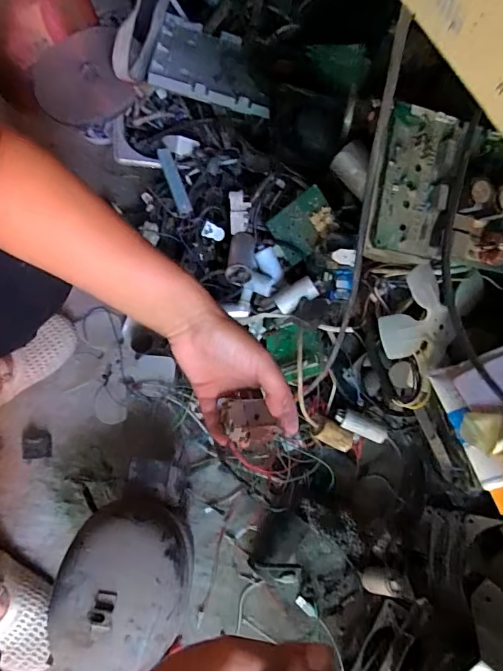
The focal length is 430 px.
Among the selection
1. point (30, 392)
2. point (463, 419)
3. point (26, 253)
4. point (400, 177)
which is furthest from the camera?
point (30, 392)

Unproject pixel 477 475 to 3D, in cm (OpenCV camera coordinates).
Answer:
(22.2, 13.7, 42.7)

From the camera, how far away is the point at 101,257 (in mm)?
344

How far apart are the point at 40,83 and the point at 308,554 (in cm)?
84.6

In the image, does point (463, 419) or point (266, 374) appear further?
point (463, 419)

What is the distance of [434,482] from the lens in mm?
585

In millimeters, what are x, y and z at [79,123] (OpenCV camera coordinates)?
(-272, -336, 687)

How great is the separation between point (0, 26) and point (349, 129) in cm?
57.3

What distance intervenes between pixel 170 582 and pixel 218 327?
30.4 cm

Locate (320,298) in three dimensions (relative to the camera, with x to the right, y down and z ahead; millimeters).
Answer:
(95, -51, 599)

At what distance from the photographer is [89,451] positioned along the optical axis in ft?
2.212

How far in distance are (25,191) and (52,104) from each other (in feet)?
1.578

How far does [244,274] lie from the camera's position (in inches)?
23.26

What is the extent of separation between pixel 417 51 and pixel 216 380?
1.971 ft

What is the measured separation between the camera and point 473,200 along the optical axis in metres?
0.457

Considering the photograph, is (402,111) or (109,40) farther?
(109,40)

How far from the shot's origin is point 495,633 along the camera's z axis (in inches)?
16.88

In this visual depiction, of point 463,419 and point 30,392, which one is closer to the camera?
point 463,419

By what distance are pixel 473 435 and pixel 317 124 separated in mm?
465

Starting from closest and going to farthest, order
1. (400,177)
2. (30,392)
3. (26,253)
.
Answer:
(26,253), (400,177), (30,392)

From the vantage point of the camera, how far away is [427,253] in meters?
0.502

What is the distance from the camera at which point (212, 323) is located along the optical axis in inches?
14.07

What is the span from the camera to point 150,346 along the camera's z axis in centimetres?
68.1
